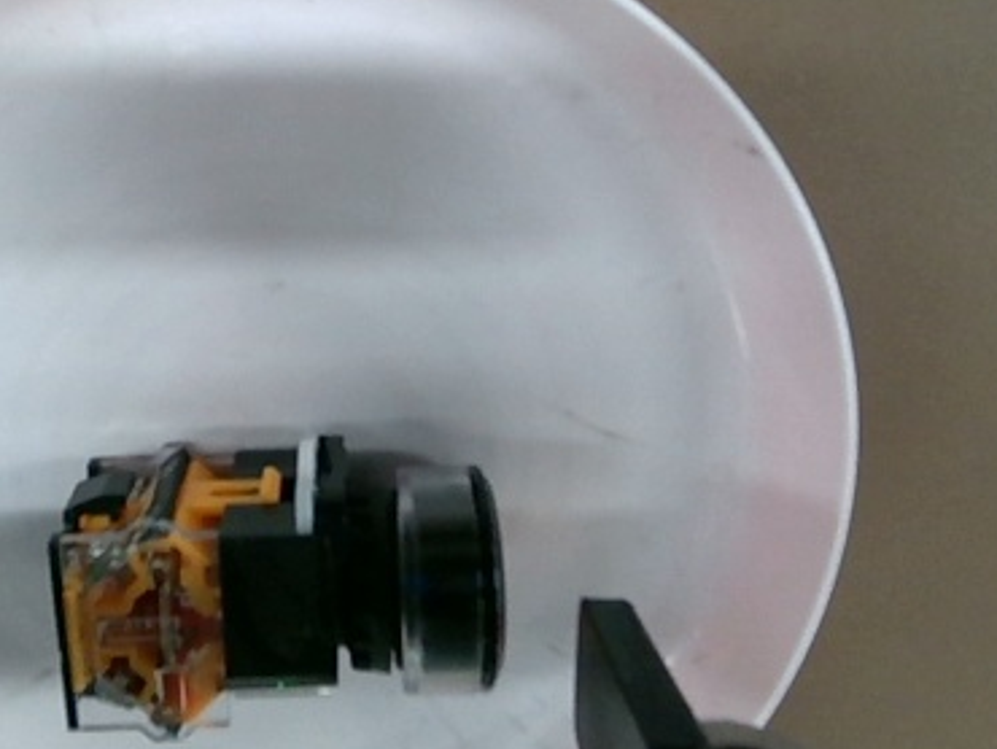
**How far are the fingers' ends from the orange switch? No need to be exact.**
12 mm

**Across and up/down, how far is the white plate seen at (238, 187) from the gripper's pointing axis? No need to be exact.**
7 mm to the left / 68 mm up

